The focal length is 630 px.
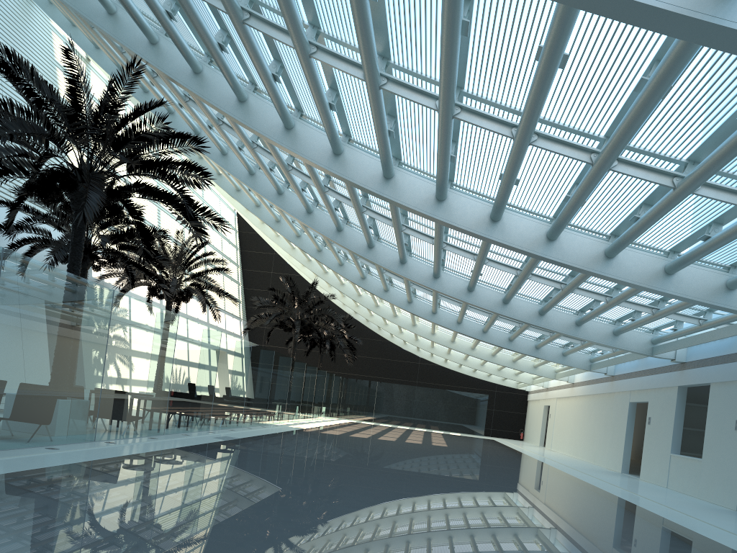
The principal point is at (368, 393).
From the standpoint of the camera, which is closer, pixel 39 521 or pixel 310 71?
pixel 39 521

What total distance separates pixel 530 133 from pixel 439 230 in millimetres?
5036

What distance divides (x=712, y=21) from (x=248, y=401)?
1698cm

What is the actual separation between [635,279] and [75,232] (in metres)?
9.82

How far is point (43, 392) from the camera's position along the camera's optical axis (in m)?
9.22

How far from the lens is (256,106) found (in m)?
10.7

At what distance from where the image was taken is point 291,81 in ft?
31.7

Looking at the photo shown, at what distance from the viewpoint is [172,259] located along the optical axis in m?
24.3

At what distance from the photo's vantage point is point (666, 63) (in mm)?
5055

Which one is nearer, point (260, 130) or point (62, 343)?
point (62, 343)

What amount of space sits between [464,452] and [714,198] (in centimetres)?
1487

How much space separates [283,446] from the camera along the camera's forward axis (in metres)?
14.9

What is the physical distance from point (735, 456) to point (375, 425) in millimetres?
25923

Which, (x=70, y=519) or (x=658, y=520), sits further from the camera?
(x=658, y=520)

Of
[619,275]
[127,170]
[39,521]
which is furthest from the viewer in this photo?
[127,170]

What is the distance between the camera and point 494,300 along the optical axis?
53.2 ft

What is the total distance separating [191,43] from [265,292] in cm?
3168

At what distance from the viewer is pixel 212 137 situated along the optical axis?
628 inches

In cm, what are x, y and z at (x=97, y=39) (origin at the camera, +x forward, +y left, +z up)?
(1483, 640, 836)

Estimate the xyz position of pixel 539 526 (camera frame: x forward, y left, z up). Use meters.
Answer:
(7.89, -2.15, -1.68)

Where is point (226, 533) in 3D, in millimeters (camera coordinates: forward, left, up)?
(5475, 1240, -1226)

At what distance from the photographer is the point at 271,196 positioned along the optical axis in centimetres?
1688

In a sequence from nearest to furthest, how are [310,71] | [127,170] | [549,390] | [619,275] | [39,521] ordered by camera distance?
[39,521]
[310,71]
[619,275]
[127,170]
[549,390]
